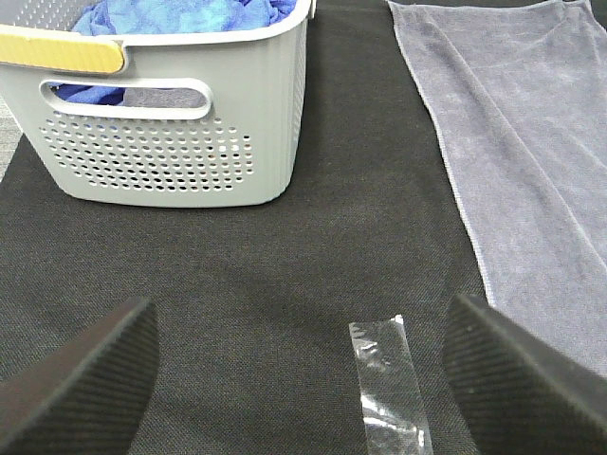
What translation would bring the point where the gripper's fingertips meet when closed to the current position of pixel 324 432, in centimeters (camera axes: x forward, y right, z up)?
(21.2, 1.6, -12.8)

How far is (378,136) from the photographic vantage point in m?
0.526

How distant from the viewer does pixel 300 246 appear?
1.419ft

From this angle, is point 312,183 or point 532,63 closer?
point 312,183

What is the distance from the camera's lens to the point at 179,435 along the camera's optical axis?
1.087 ft

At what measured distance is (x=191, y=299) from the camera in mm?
398

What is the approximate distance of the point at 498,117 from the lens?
54.2 centimetres

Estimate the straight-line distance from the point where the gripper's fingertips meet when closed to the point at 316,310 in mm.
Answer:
278

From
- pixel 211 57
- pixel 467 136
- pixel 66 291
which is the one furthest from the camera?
pixel 467 136

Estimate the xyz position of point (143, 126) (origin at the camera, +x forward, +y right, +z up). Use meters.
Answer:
(0.362, -0.122, 0.062)

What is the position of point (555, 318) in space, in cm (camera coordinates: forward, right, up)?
(39.1, 20.9, -9.3)

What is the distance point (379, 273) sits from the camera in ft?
1.366

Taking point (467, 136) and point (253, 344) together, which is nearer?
point (253, 344)

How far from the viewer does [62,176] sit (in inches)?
16.80

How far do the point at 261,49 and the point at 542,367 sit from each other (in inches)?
10.72

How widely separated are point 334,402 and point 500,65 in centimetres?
48.2

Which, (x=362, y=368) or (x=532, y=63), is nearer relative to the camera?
(x=362, y=368)

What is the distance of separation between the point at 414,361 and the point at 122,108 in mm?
295

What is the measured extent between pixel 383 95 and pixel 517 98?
16.2 centimetres

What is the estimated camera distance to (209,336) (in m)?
0.377

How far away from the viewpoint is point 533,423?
0.270 feet

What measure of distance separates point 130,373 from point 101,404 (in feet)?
0.043

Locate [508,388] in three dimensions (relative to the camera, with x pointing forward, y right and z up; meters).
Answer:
(0.091, 0.040, -0.035)

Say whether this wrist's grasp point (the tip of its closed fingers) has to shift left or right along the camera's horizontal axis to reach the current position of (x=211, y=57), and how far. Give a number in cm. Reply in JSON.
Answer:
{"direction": "left", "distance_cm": 5.9}

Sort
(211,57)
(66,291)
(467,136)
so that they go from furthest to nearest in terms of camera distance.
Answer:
(467,136) → (66,291) → (211,57)

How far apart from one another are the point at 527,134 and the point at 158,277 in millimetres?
425

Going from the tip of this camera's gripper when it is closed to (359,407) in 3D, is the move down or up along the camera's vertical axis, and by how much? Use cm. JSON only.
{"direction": "down", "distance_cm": 11.5}
